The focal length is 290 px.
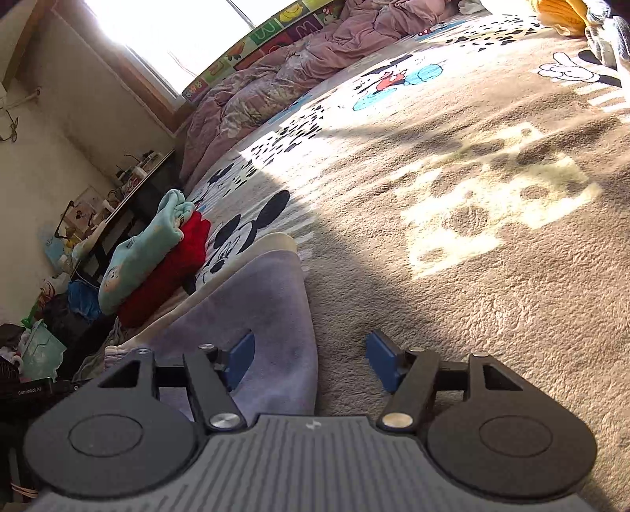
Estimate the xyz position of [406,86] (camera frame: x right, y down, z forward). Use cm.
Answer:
(16.4, -31.1, 41.9)

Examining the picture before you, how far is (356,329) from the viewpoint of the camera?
166mm

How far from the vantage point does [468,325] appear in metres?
0.123

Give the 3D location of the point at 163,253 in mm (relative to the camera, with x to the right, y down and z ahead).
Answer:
(-218, -19, 391)

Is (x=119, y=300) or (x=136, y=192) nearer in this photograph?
(x=119, y=300)

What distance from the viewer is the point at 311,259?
246 millimetres

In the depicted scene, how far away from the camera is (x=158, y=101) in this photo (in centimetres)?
145.6

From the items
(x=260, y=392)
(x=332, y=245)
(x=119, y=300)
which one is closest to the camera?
(x=260, y=392)

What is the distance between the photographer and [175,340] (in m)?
0.251

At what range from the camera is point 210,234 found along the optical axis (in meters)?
0.497

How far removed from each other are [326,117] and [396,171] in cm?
37.9

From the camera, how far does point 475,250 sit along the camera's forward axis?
0.488ft

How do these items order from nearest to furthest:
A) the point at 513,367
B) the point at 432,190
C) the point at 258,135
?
the point at 513,367 < the point at 432,190 < the point at 258,135

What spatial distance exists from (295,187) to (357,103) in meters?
0.273

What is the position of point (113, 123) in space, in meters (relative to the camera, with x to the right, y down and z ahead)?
(-1.385, -0.999, 1.527)

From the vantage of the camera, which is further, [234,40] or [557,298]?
[234,40]

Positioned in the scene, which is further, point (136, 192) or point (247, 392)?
point (136, 192)

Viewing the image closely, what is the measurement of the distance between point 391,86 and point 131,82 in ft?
5.867

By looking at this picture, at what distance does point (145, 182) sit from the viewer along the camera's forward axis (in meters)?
1.477

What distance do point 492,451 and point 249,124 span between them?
1.345 m

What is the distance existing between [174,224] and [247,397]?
0.321m

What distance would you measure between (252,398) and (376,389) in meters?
0.070

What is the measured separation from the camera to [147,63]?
1.321 meters
